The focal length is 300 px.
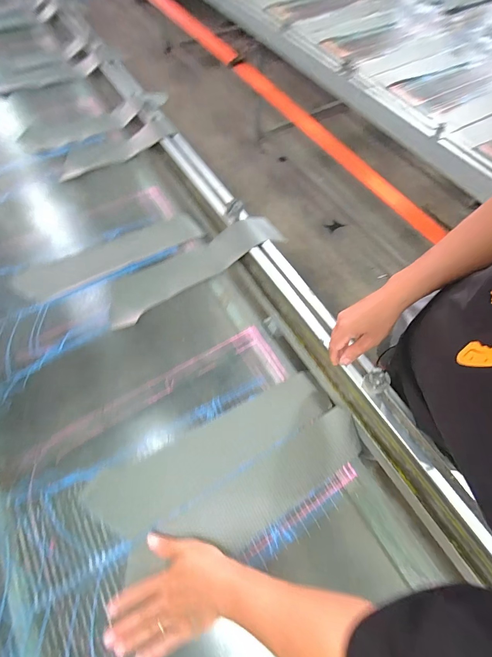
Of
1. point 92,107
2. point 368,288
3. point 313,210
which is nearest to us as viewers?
point 92,107

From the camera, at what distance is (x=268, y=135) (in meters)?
2.216

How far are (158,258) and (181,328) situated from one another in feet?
0.624

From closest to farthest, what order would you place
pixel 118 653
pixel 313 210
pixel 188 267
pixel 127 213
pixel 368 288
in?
pixel 118 653
pixel 188 267
pixel 127 213
pixel 368 288
pixel 313 210

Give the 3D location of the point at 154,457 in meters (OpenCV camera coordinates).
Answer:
(-0.156, 0.219, 0.506)

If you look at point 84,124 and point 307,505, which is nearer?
point 307,505

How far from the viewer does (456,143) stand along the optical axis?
0.937m

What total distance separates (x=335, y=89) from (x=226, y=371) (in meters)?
1.193

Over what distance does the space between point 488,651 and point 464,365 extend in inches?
8.37

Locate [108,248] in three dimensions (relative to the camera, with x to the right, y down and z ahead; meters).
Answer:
(-0.330, -0.191, 0.716)

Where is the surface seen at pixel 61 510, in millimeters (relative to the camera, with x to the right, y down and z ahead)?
(-296, 292, 479)

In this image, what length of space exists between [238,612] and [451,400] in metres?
0.346

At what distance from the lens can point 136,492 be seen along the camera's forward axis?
485 millimetres

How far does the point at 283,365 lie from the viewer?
0.593 m

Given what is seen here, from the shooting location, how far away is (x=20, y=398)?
0.547m

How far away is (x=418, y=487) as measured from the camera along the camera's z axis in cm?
50.2

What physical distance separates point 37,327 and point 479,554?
0.869 m

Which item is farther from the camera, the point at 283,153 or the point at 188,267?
the point at 283,153

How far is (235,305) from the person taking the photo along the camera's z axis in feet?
2.124

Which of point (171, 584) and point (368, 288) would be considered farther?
point (368, 288)

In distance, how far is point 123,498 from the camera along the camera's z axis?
0.482 meters

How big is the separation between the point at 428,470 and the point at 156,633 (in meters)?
0.462

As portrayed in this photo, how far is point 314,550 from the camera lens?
48.3 centimetres
